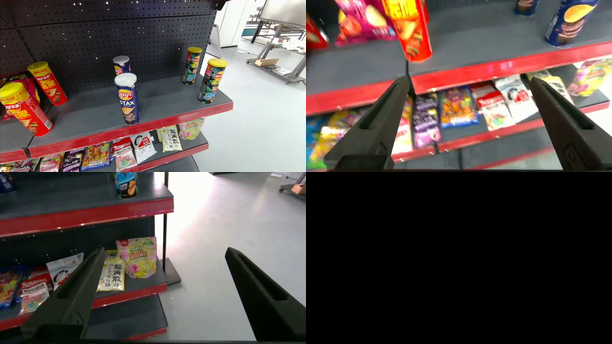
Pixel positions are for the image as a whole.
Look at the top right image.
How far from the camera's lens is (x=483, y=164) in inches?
38.19

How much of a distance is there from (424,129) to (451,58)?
42.0 centimetres

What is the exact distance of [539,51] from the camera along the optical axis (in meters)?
0.353

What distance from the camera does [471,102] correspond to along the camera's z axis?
0.724m

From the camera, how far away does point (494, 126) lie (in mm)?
672

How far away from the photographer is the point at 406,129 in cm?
65.6

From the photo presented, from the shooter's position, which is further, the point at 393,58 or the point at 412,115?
the point at 412,115

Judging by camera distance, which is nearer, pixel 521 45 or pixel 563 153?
pixel 563 153

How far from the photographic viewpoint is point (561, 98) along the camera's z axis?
101 millimetres

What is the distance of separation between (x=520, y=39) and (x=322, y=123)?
909 millimetres

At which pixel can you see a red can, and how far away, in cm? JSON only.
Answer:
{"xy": [408, 28], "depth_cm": 28.9}

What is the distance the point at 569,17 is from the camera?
325mm

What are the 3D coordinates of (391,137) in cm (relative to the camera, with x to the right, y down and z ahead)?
(-4.2, 2.9, 9.3)

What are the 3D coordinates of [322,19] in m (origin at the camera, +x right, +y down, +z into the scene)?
(-0.423, -0.214, 0.460)

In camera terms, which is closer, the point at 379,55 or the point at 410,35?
the point at 410,35

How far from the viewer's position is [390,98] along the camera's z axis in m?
0.100

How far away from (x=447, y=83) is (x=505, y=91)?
1.519 ft

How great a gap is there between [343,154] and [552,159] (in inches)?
52.19
